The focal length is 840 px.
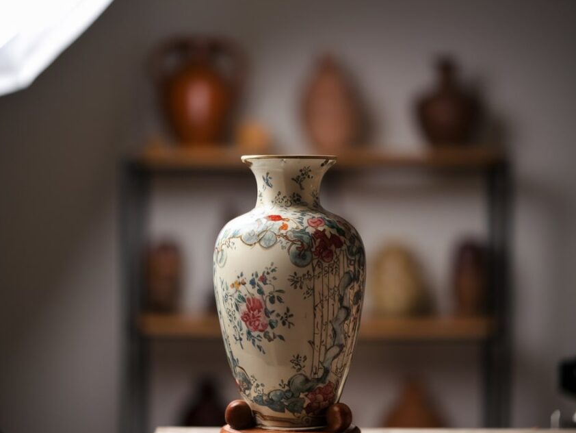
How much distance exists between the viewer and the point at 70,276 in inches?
124

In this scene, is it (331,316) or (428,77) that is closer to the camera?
(331,316)

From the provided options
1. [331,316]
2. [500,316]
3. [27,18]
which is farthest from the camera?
[500,316]

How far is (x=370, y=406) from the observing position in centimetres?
311

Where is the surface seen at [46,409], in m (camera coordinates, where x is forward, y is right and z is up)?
(3.14, -0.91, -0.72)

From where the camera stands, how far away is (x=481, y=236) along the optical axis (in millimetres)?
3112

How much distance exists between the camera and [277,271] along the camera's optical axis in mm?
1171

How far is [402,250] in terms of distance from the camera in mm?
2993

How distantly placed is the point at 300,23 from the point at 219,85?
1.32 ft

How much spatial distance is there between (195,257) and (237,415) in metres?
1.94

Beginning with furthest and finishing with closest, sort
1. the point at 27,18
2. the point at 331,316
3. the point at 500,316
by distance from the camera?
the point at 500,316 → the point at 27,18 → the point at 331,316

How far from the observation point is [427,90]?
123 inches

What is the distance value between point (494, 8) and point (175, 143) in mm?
1274

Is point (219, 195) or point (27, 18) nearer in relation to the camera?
point (27, 18)

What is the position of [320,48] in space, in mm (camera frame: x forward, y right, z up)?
(3140, 120, 620)

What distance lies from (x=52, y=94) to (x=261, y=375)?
2.23 m

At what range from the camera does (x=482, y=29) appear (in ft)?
10.2

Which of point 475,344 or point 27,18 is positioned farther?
point 475,344

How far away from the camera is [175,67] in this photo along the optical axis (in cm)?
312

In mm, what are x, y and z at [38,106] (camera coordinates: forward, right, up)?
(3157, -934, 411)

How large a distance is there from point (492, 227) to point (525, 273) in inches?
8.7

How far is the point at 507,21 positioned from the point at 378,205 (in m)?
0.82

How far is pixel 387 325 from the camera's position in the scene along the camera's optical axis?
289 cm
